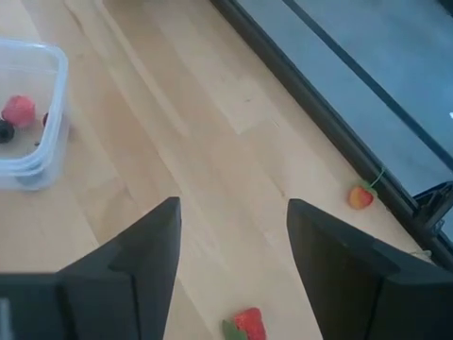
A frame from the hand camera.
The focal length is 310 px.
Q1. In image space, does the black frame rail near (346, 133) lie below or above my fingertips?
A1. above

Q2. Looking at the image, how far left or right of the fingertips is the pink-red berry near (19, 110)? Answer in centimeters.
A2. left: 19.7 cm

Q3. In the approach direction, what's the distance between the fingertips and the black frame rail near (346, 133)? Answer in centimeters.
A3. 25.7 cm

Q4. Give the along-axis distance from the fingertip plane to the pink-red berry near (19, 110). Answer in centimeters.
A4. 20.9 cm

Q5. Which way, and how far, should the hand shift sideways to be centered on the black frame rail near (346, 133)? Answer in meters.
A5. right: 0.156 m

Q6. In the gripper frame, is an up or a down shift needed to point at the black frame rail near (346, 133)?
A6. down

